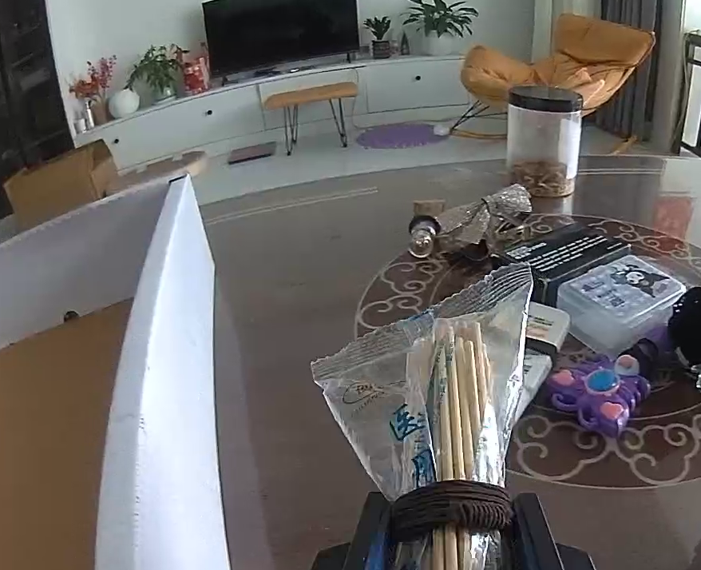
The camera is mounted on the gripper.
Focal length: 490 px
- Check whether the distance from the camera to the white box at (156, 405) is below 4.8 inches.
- no
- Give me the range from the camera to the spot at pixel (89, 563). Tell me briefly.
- Approximately 9.0 inches.
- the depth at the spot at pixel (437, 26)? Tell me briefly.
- Around 107.8 inches.
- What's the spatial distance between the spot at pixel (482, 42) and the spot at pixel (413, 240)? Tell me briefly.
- About 115.5 inches, straight-line.
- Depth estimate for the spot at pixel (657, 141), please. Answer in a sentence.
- The camera is 92.6 inches from the spot at pixel (657, 141).
